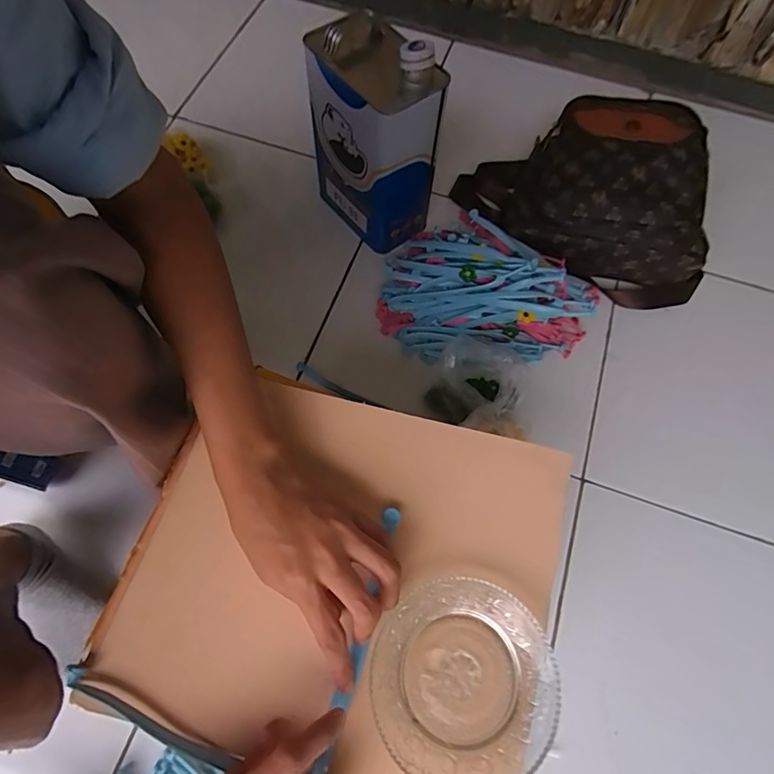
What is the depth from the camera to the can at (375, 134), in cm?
65.5
